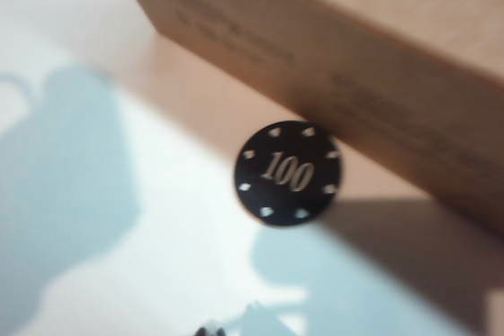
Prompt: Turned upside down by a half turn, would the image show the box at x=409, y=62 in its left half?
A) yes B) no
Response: A

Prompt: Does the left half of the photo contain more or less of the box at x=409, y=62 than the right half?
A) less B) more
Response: A

